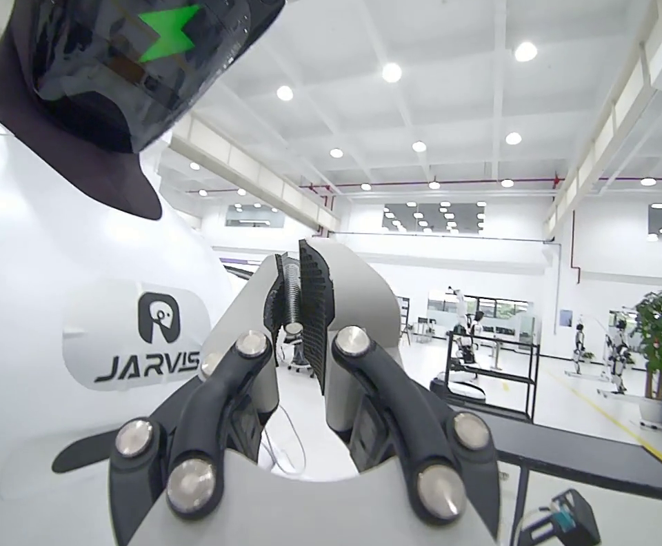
(1) Pixel <124, 188> closer than pixel <327, 101>?
Solution: Yes
(2) Check if pixel <389, 149> is closer to camera than pixel <43, 311>.
Solution: No
(3) I'd like to know how much farther pixel <380, 181> is than pixel <350, 99> from where the camera is.
Solution: 1.9 m
(4) Does the gap between the lens and pixel <409, 85> exceed 8.9 m?
Solution: No
(5) Straight-line distance, pixel <327, 101> to pixel <389, 149>?
Solution: 1.7 m
(6) Please give distance of pixel <350, 99> from pixel <380, 181>.
Solution: 2.2 m
